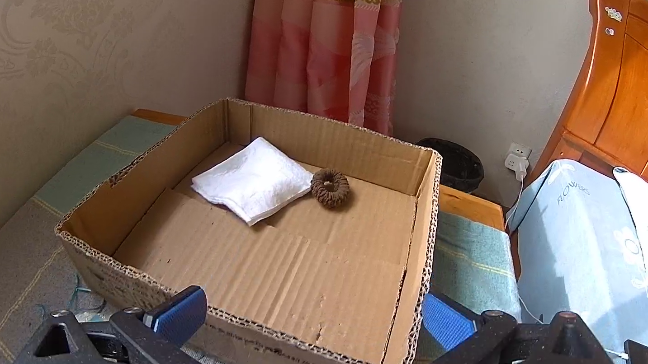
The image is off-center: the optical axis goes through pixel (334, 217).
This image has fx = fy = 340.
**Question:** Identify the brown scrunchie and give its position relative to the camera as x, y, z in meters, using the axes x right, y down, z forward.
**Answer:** (0.015, -0.027, 0.347)

